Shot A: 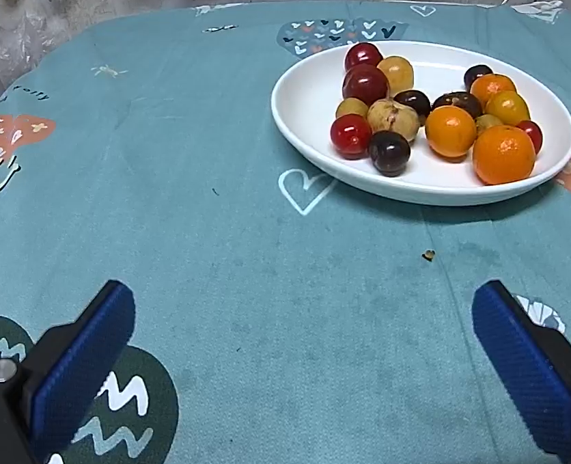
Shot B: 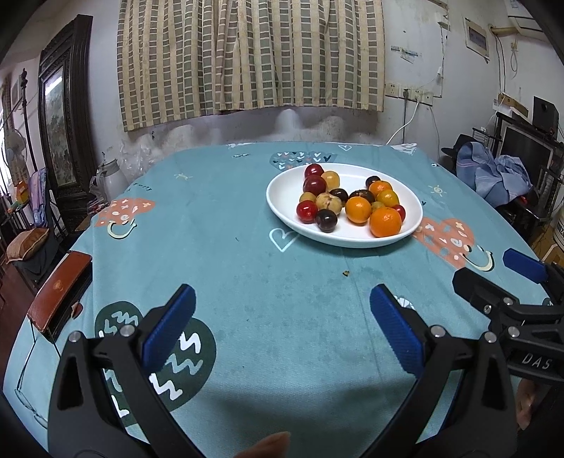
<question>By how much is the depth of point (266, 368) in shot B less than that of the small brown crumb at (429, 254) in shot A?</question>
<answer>3.4 inches</answer>
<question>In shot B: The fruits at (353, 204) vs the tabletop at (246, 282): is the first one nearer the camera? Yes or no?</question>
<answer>no</answer>
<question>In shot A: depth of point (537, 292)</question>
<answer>8.2 inches</answer>
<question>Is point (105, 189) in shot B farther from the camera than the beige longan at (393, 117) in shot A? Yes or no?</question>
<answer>yes</answer>
